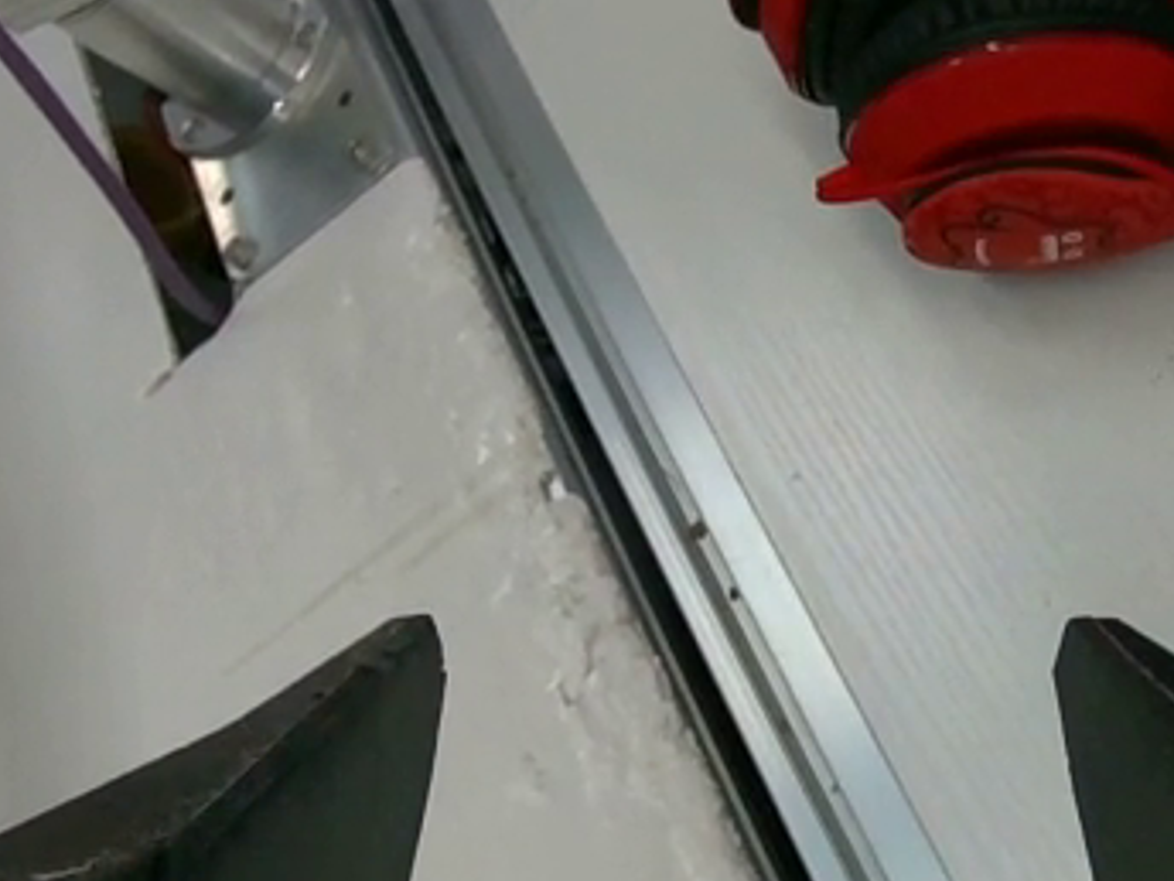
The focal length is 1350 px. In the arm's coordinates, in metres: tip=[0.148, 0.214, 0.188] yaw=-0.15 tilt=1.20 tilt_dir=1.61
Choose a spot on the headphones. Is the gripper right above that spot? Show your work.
Headphones: pixel (1018, 107)
Where the gripper would land: (1117, 744)
Error right in the image ≈ 0.005 m (measured in the arm's xy plane; from this camera angle, the point appears left of the landing spot)
Error up in the image ≈ 0.133 m
Image right, in the arm's axes = (cos(yaw), sin(yaw)) = (cos(-0.15), sin(-0.15)) = (0.989, -0.149)
Image up, in the arm's axes = (-sin(yaw), cos(yaw)) = (0.149, 0.989)
Move = error right × image right + error up × image up = 0.005 × (0.989, -0.149) + 0.133 × (0.149, 0.989) = (0.025, 0.131) m
Goal = tip + move = (0.148, 0.214) + (0.025, 0.131) = (0.173, 0.345) m
Distance to move = √(0.025² + 0.131²) = 0.133 m
Lined up (within 0.02 m)? 0.133 ≥ 0.02, so no
